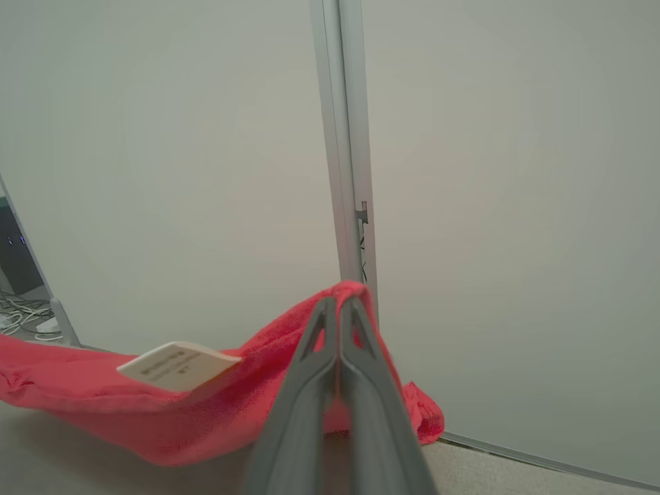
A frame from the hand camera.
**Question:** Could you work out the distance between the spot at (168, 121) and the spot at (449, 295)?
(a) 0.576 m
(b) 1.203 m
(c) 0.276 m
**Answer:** a

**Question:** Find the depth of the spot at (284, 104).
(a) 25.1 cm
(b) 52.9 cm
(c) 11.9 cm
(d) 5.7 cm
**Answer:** b

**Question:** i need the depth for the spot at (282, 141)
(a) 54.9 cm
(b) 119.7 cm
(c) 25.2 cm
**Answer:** a

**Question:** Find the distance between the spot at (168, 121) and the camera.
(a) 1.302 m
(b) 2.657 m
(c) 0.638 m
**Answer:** c

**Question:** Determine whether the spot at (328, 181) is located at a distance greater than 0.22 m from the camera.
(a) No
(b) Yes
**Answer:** b

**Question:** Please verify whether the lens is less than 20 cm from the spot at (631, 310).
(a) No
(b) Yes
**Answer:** a

